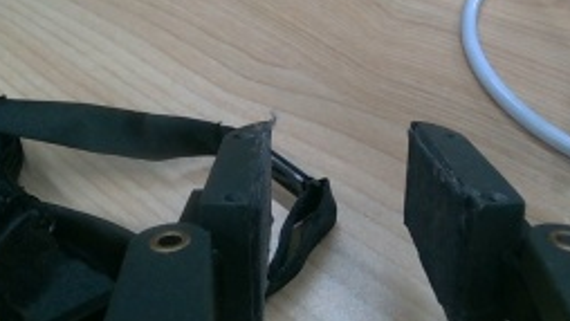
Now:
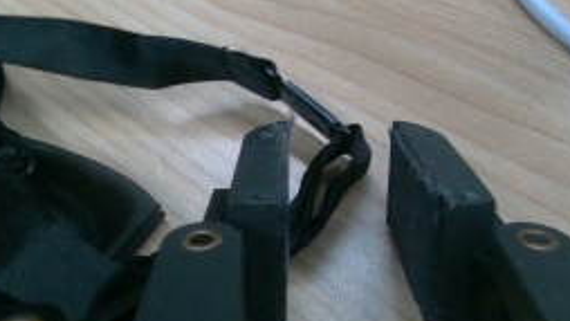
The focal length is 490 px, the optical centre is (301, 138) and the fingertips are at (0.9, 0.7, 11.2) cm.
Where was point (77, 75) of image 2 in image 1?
[90, 149]
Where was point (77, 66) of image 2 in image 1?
[90, 140]
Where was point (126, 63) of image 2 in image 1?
[135, 137]
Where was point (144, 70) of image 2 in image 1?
[150, 143]
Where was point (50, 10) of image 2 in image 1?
[75, 90]
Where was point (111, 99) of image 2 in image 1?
[125, 172]
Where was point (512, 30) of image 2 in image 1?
[479, 114]
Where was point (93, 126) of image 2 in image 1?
[109, 195]
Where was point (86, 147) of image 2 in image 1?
[103, 212]
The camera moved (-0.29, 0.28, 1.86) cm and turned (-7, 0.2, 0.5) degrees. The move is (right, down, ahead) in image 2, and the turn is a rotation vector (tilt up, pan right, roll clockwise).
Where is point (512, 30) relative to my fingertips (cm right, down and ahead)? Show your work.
Match in image 1: (479, 114)
Lens distortion: small
Without the rotation = (479, 114) rotated by (7, -0.2, -0.5) degrees = (479, 52)
Parallax in x = 479 − 512 = -33 px
Pixels from centre = 479 − 301 = 178 px
Depth = (focal length × move right − pixels from centre × move ahead) / parallax = (490 × (-0.29) − 178 × 1.86) / (-33) = (-142.1 − 331.08) / (-33) = -473.18 / (-33) = 14.3 cm
Right of the camera = (x − centre x) × depth / focal length = (512 − 301) × 14.3 / 490 = 6.2 cm
Down from the camera = (y − centre y) × depth / focal length = (30 − 138) × 14.3 / 490 = -3.2 cm
Offset = (right, down, depth) − fingertips = (6.2, -3.2, 14.3) − (0.9, 0.7, 11.2) = (5.3, -3.9, 3.1) cm
Between the fingers? no
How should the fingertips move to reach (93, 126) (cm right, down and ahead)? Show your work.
Match in image 1: (109, 195)
Lens distortion: small
Without the rotation = (109, 195) rotated by (7, -0.2, -0.5) degrees = (109, 137)
Parallax in x = 109 − 93 = 16 px
Pixels from centre = 109 − 301 = -192 px
Depth = (focal length × move right − pixels from centre × move ahead) / parallax = (490 × (-0.29) − (-192) × 1.86) / 16 = (-142.1 − (-357.12)) / 16 = 215.02 / 16 = 13.4 cm
Right of the camera = (x − centre x) × depth / focal length = (93 − 301) × 13.4 / 490 = -5.7 cm
Down from the camera = (y − centre y) × depth / focal length = (126 − 138) × 13.4 / 490 = -0.3 cm
Offset = (right, down, depth) − fingertips = (-5.7, -0.3, 13.4) − (0.9, 0.7, 11.2) = (-6.6, -1.0, 2.2) cm
Between the fingers? no
